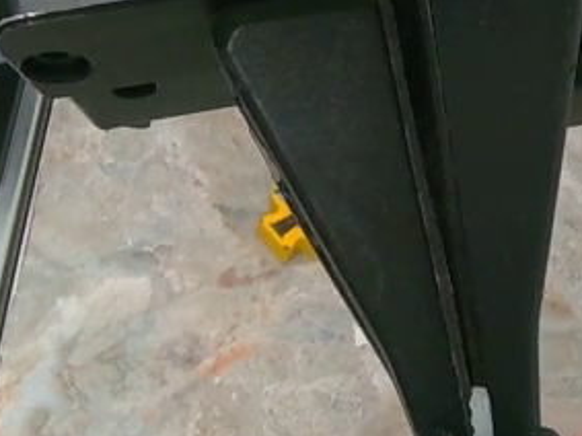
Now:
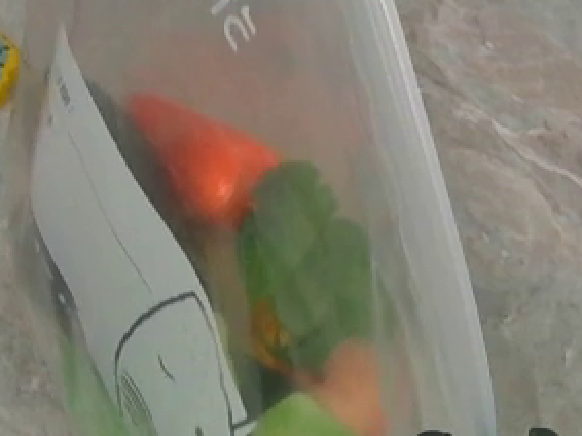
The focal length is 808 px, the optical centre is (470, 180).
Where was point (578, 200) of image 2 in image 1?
out of view
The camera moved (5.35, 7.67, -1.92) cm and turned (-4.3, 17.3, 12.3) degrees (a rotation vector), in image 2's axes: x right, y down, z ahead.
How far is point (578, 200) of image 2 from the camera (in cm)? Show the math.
In image 1: out of view, so can't triangulate
Depth by eye: about 56.7 cm
